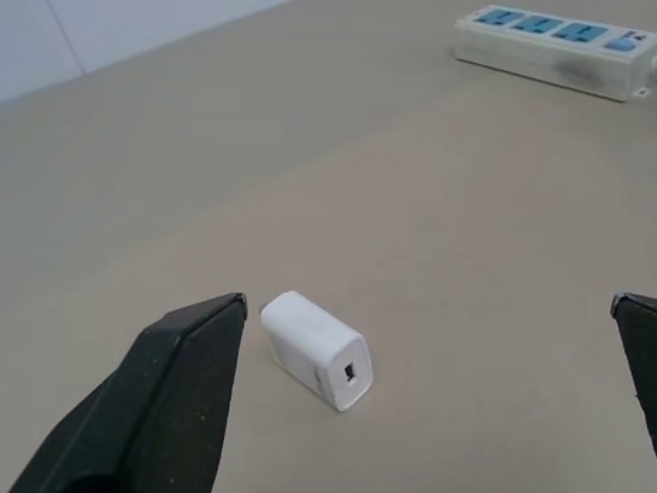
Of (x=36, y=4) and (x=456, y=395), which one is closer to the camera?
(x=456, y=395)

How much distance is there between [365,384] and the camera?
0.768 ft

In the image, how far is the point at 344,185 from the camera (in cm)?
36.1

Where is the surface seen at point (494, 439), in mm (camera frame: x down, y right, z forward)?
(72, 62, 201)

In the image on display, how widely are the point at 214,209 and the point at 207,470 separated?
29.5 centimetres

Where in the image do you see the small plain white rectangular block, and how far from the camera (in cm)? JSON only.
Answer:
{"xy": [317, 351], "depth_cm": 21.4}

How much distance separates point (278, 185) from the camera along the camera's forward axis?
374mm

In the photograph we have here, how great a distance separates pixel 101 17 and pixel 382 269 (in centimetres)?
50.0

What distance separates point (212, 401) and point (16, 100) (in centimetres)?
63.6

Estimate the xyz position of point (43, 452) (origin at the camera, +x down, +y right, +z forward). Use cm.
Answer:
(2.3, -3.1, 6.3)

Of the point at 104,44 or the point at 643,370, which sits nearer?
the point at 643,370

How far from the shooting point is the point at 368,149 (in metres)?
0.39

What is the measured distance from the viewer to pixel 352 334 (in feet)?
0.70

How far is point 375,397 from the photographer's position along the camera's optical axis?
0.23 meters

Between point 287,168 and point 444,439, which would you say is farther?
point 287,168

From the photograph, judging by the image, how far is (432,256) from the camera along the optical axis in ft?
0.96

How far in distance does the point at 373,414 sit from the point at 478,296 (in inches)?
3.13

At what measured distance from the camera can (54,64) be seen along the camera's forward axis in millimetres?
624
